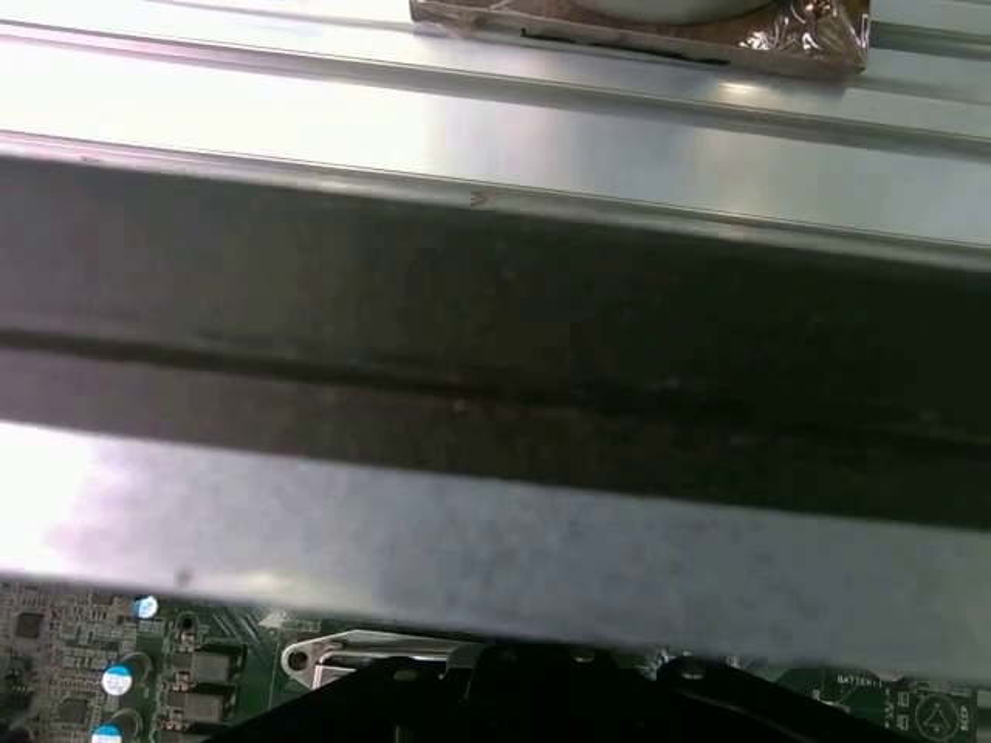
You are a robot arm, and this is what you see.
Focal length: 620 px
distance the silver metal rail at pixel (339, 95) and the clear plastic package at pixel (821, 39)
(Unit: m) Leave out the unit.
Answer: 0.169
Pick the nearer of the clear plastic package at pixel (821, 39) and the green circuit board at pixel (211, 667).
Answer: green circuit board
